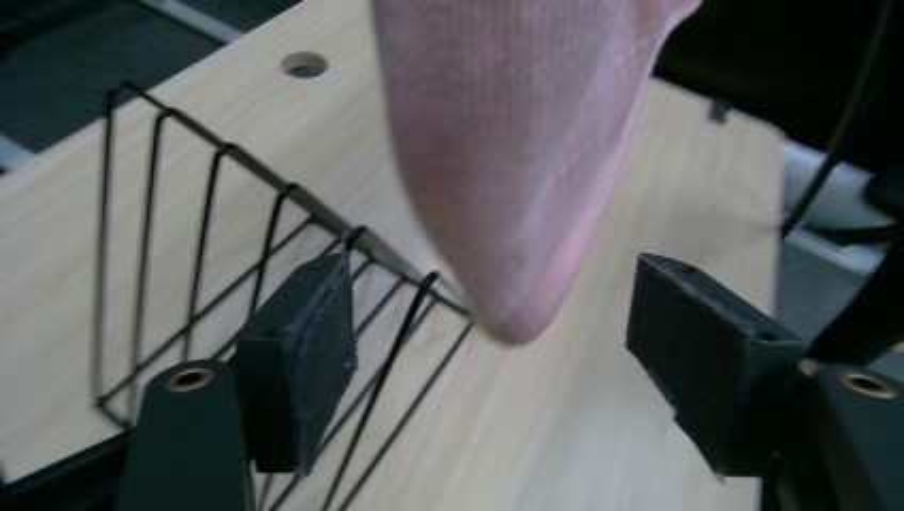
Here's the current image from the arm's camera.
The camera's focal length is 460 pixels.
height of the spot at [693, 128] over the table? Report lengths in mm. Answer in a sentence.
The spot at [693, 128] is 0 millimeters above the table.
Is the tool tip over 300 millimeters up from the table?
No.
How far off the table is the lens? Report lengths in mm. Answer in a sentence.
The lens's height over the table is 312 millimeters.
